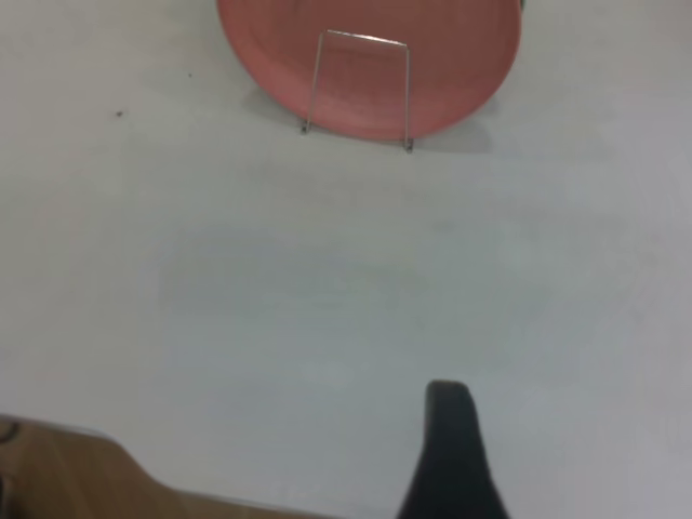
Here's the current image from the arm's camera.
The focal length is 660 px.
Operator: Less than 30cm from the camera: is that where the plate rack is?
Robot: No.
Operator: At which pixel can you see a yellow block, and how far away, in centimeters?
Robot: I'd need a view that shows the yellow block, and this one doesn't.
Operator: Tell me the distance from the viewpoint to the surface at column 26, row 329. I need it in centimeters. Reply in plain English.
Robot: Looks like 43.9cm.
Operator: Is the surface at column 473, row 290 less than 70cm away from where the picture was taken?
Robot: Yes.
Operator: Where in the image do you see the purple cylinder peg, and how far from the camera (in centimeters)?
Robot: I'd need a view that shows the purple cylinder peg, and this one doesn't.
Operator: How far off is the pink plate at column 368, row 64 from whoever took this picture? I need it in centimeters. Reply in plain English.
Robot: Its depth is about 51.1cm.
